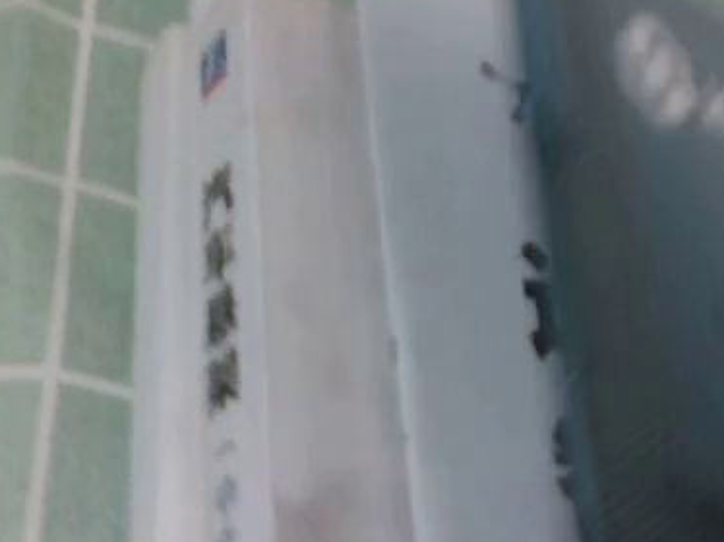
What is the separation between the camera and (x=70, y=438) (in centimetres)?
23.0

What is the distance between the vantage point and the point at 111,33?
0.289 meters

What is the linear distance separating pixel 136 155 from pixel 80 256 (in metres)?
0.033

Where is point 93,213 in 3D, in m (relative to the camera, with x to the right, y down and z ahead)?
(-0.060, -0.013, 0.260)

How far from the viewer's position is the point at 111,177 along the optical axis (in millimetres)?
267

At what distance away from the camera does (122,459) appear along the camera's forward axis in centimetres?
23.1

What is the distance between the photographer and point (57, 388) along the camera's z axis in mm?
235

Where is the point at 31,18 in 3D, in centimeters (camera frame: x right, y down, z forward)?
(-7.9, -6.1, 28.3)

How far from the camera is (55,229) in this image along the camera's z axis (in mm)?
254

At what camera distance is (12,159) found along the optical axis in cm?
26.0

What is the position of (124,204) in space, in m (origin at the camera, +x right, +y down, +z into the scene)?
(-0.054, -0.015, 0.264)

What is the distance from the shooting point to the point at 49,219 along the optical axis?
25.5 centimetres

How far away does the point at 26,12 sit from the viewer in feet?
0.928
